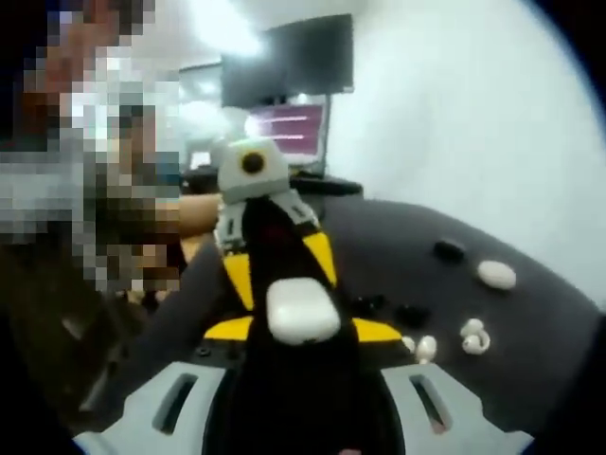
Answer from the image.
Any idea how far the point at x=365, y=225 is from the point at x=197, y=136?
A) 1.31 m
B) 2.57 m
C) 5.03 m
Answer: B)
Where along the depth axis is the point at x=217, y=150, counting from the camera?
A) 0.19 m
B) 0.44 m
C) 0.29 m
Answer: A)
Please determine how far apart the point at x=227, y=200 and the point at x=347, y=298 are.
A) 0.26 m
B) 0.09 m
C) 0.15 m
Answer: C)
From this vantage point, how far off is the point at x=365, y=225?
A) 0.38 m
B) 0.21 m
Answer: A)
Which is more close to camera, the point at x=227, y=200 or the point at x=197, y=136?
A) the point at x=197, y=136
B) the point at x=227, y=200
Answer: B)
